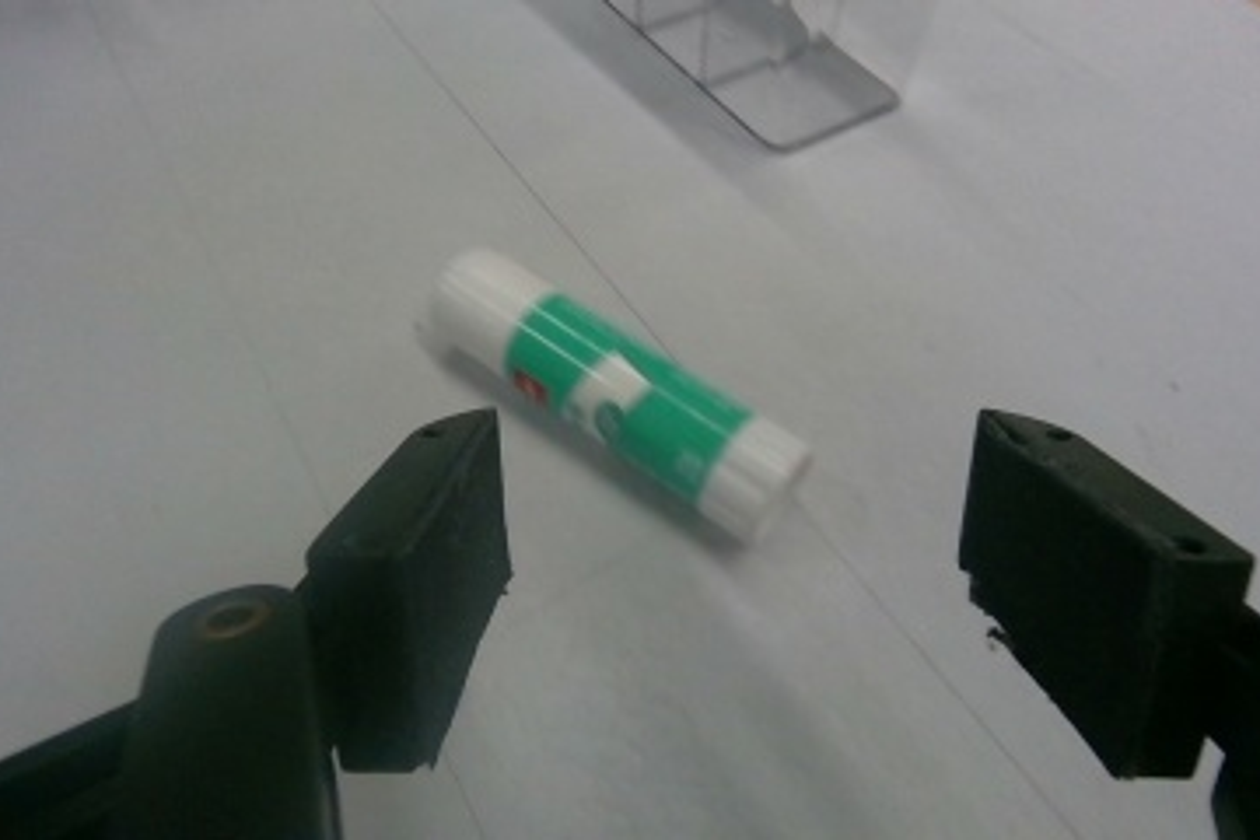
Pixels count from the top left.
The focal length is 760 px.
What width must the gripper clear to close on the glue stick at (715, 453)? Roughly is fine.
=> 0.02 m
